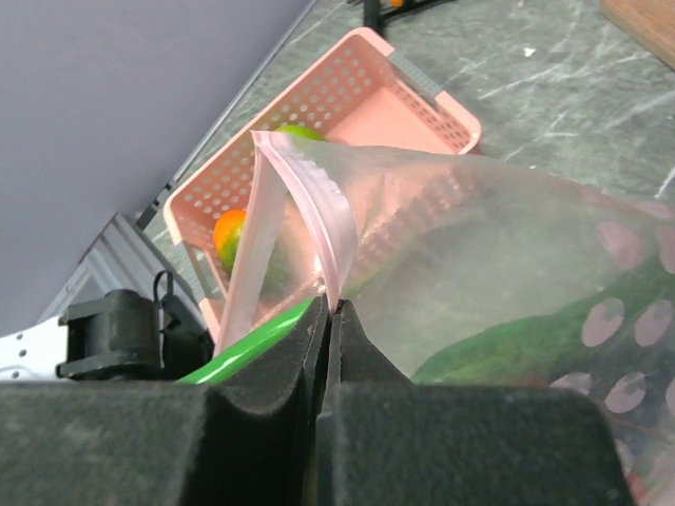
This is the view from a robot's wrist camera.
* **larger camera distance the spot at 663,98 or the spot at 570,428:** the spot at 663,98
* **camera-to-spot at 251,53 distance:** 692 mm
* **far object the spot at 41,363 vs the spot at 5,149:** the spot at 5,149
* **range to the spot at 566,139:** 413 mm
